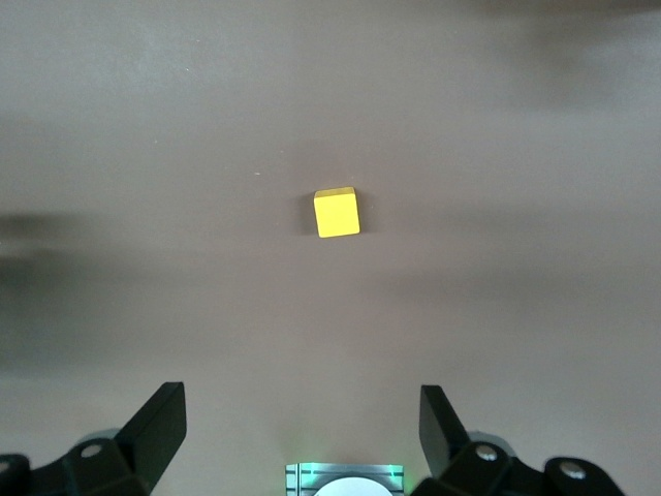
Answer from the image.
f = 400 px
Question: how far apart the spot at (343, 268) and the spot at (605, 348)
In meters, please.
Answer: 0.41

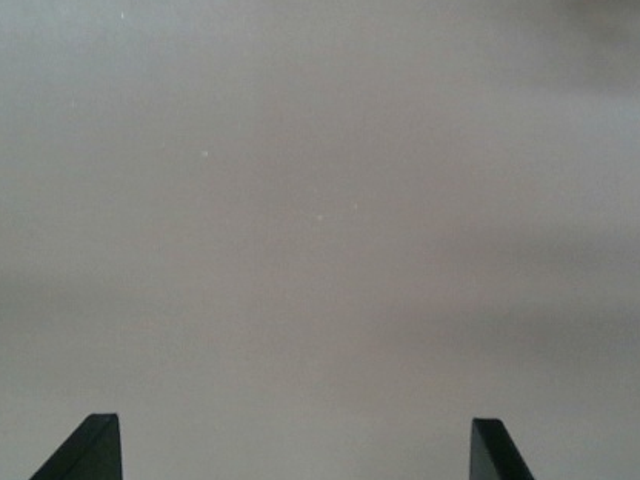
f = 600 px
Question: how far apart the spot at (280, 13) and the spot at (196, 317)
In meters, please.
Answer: 0.31

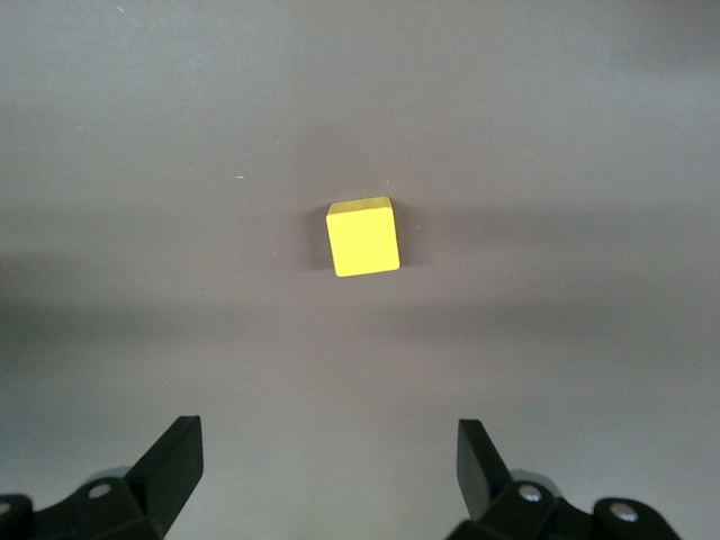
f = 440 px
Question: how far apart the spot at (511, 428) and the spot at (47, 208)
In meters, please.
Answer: 0.48

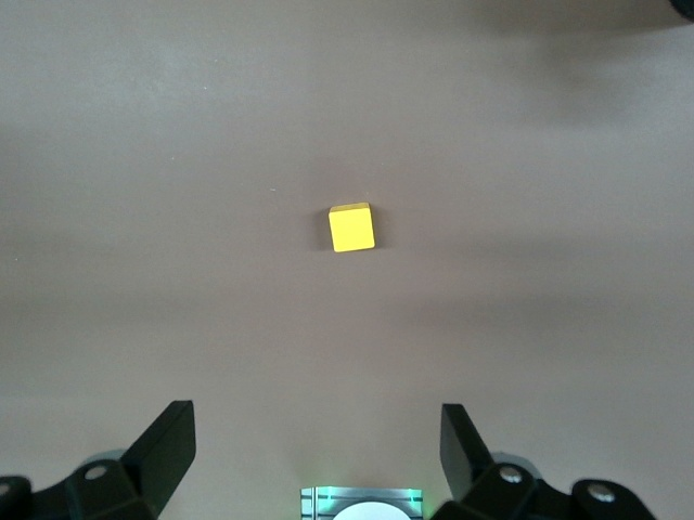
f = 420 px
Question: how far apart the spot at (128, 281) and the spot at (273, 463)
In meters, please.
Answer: 0.36

